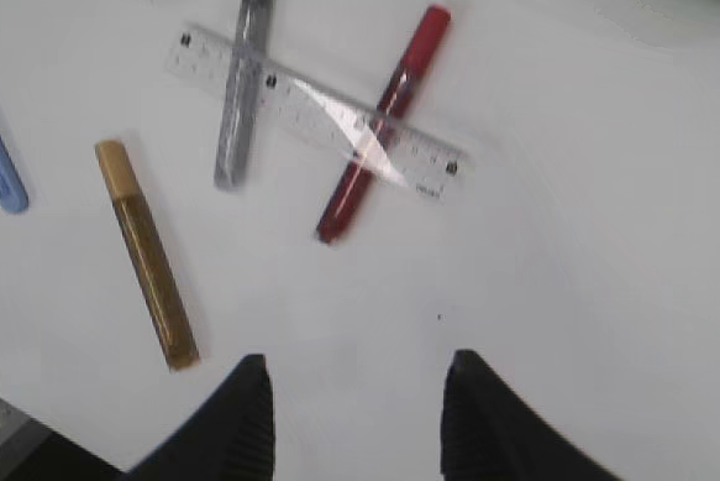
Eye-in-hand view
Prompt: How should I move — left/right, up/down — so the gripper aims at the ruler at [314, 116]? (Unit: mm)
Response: 16 mm to the left, 6 mm up

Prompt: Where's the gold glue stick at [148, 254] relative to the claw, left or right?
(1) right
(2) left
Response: (2)

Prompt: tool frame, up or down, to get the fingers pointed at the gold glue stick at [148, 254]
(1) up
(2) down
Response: (2)

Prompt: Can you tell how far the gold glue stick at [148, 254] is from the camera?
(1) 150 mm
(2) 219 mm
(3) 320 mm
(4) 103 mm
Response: (3)

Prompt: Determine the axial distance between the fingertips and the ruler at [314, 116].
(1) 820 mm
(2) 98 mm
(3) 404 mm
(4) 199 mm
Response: (4)

